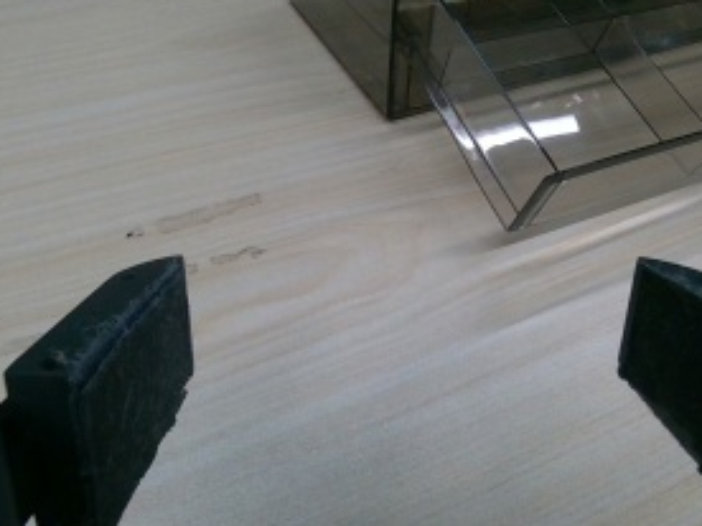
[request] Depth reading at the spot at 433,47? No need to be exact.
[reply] That's 203 millimeters.
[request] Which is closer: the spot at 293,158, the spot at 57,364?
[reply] the spot at 57,364
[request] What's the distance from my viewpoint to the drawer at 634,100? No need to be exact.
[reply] It's roughly 257 millimeters from the lens.
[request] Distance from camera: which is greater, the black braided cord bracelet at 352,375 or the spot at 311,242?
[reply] The camera can't see the black braided cord bracelet from here.
